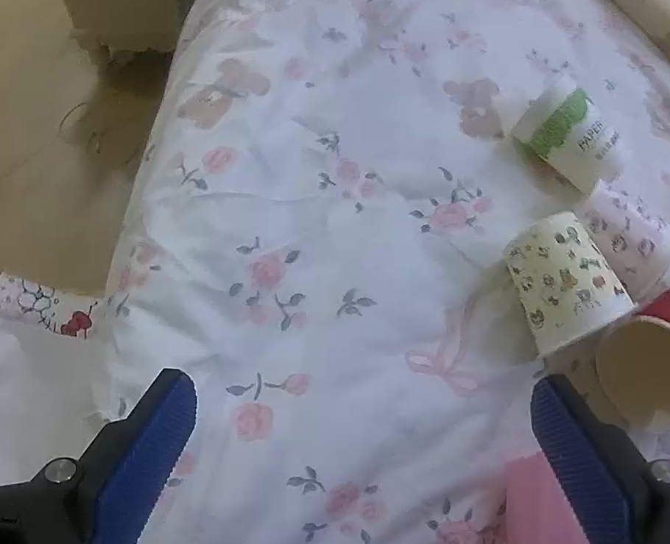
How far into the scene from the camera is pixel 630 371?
0.789ft

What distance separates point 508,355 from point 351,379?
0.099 meters

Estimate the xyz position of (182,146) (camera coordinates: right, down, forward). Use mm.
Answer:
(-98, -79, 271)

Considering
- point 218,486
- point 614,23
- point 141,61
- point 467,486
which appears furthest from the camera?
point 141,61

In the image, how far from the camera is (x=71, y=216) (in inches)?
30.60

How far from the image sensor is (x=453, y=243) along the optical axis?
28.7 cm

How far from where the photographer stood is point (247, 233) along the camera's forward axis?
0.257 m

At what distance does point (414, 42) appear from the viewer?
1.139 ft

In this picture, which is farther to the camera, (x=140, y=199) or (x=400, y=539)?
(x=140, y=199)

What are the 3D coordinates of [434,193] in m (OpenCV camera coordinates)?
(0.067, -0.053, 0.299)

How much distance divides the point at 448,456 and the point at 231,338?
13.6cm

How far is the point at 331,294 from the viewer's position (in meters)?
0.259

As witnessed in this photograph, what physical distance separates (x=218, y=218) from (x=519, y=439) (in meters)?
0.220

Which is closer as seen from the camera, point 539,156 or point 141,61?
point 539,156

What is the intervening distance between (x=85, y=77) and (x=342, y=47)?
86.8 cm

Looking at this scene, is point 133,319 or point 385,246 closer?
point 133,319

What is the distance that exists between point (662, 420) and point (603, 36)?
0.432 m

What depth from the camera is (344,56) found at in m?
0.327

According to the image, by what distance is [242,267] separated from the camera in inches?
9.84

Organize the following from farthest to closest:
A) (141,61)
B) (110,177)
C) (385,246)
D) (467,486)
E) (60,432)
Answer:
(141,61) > (110,177) > (60,432) > (385,246) > (467,486)

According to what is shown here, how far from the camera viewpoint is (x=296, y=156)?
283mm

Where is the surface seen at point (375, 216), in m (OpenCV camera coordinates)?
(0.025, -0.035, 0.285)

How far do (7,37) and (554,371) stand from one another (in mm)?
1493
